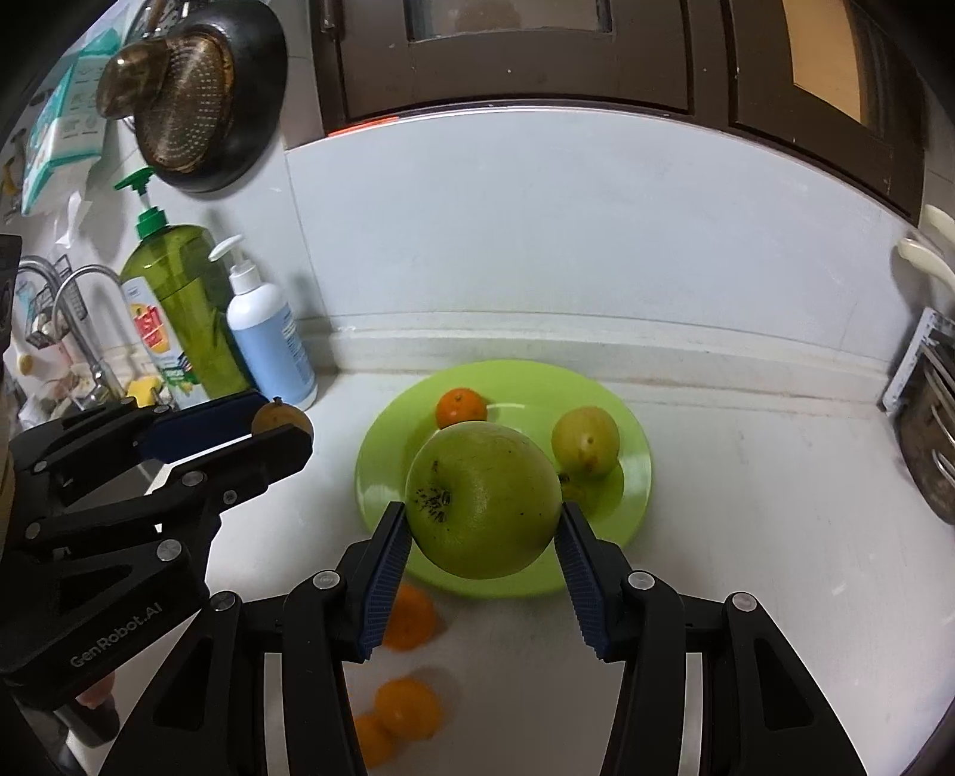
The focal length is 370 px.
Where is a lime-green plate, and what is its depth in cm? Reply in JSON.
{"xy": [525, 394], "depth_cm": 32.4}
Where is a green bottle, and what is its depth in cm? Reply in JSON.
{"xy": [177, 295], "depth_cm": 22.9}
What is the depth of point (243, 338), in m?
0.275
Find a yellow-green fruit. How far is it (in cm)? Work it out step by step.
Location: (585, 440)
Opposite edges: (585, 407), (585, 477)
Size in pixels = 477 - 407 = 70 px
Real size ≈ 4.7 cm
Distance from the camera = focal length × real size / size in pixels = 370 × 4.7 / 70 = 24.8 cm
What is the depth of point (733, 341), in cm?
30.2
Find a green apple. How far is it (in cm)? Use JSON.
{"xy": [482, 491], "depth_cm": 9.6}
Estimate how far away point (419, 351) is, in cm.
36.2
